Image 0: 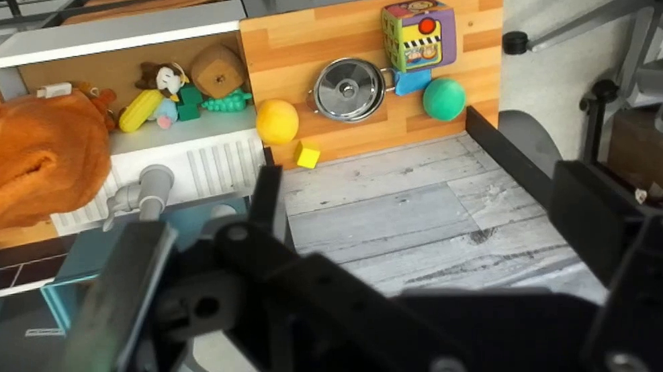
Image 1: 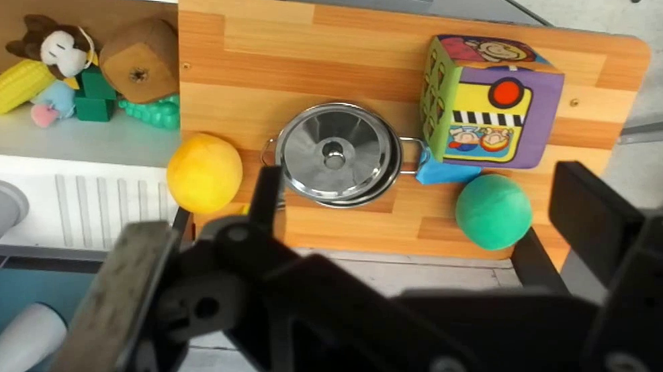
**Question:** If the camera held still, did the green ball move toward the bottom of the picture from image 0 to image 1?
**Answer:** yes

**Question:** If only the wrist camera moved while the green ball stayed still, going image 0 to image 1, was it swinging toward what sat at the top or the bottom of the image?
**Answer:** the top

